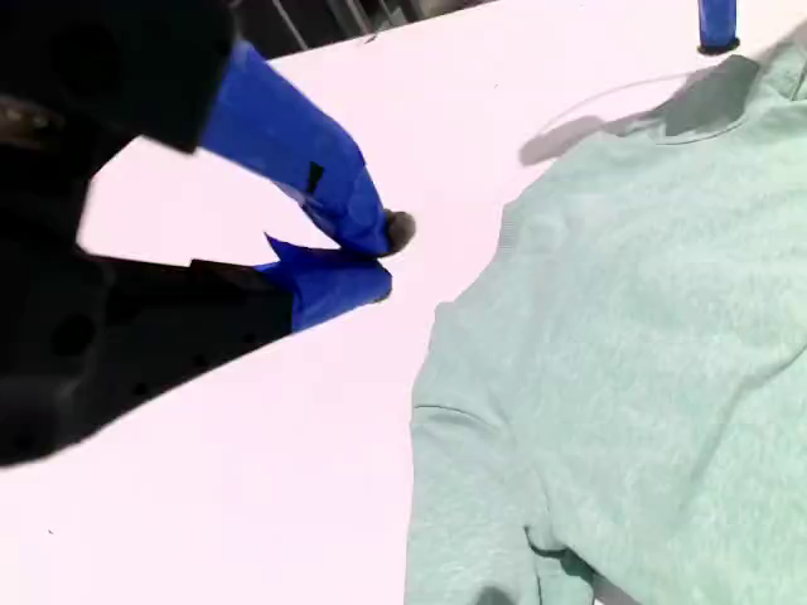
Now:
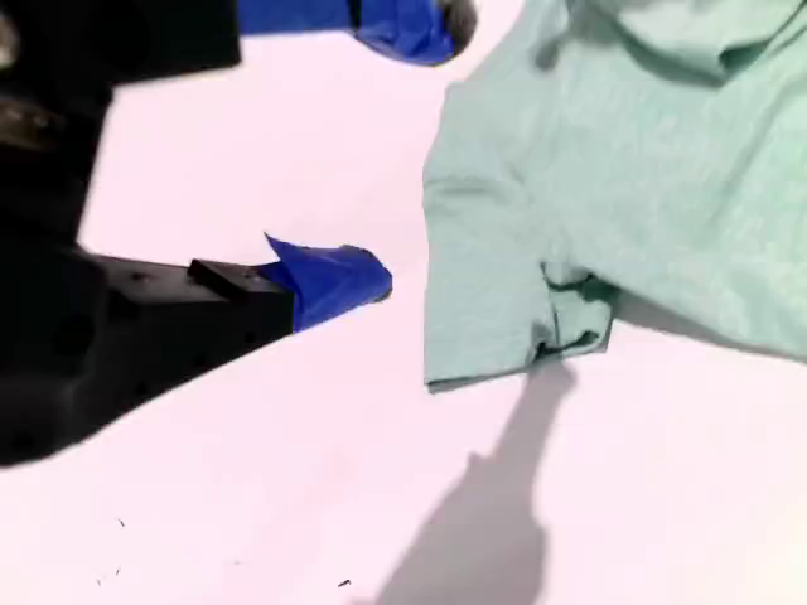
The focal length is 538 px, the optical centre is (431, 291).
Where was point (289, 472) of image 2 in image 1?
[287, 527]
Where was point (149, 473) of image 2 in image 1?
[147, 527]
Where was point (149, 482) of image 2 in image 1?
[146, 535]
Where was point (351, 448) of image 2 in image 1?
[347, 505]
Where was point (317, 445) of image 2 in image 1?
[315, 502]
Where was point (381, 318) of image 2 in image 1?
[380, 386]
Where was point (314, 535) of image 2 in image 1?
[308, 588]
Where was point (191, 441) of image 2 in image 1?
[191, 496]
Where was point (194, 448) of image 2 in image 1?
[194, 503]
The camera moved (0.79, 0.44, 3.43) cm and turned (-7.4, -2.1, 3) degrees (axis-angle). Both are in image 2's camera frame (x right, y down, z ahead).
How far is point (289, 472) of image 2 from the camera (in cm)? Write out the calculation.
Same point in image 1: (287, 527)
Lens distortion: too large to triangulate
Depth ≈ 20.8 cm
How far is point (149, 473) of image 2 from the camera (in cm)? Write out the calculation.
Same point in image 1: (147, 527)
Lens distortion: too large to triangulate
Depth ≈ 25.4 cm
